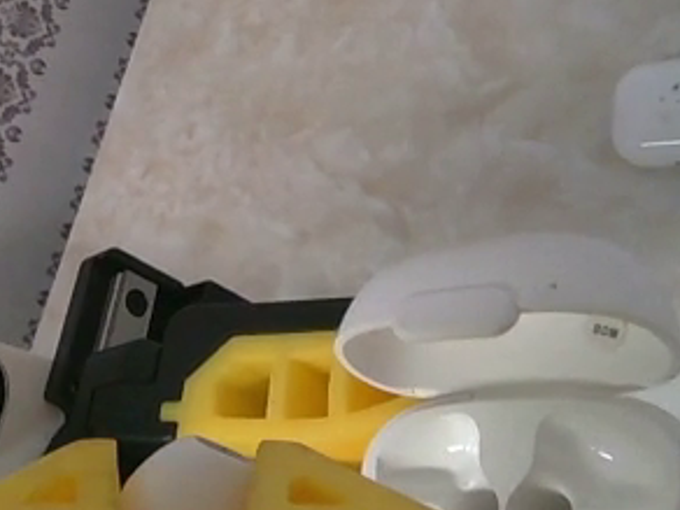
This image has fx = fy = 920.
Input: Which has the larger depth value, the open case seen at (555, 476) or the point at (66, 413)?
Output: The point at (66, 413).
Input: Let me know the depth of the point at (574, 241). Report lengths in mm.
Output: About 120 millimeters.
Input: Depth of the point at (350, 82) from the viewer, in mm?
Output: About 539 millimeters.
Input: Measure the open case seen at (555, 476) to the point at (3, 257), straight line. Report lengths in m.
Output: About 0.675 meters.
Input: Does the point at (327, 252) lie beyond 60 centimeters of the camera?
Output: No.
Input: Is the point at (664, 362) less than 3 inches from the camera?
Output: No.
